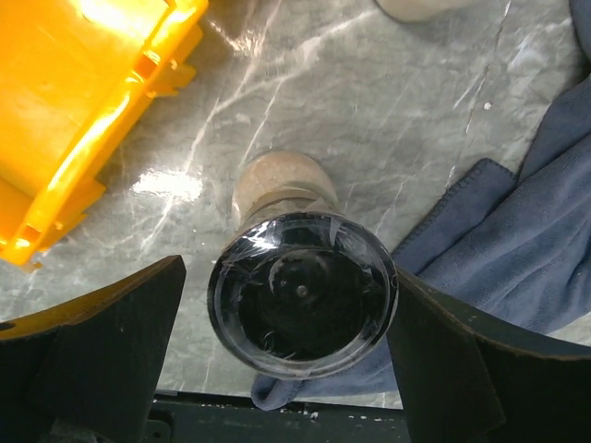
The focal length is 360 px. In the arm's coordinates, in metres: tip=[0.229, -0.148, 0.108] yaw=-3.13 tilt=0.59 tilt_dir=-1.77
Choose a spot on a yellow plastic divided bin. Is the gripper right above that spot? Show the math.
Yellow plastic divided bin: at (85, 64)
Where the gripper would land: (279, 266)
Offset right in the picture ~ -0.100 m
Offset up in the picture ~ 0.086 m
Picture right, in the arm's axes = (cos(yaw), sin(yaw)) = (cos(-3.13), sin(-3.13)) = (-1.000, -0.012)
Picture up, in the arm's axes = (-sin(yaw), cos(yaw)) = (0.012, -1.000)
Move = offset right * picture right + offset up * picture up = -0.100 * (-1.000, -0.012) + 0.086 * (0.012, -1.000) = (0.101, -0.085) m
New position = tip + move = (0.229, -0.148) + (0.101, -0.085) = (0.330, -0.233) m
Length of the move = sqrt(0.101**2 + (-0.085)**2) = 0.132 m
Lined up (within 0.02 m)? 0.132 >= 0.02, so no
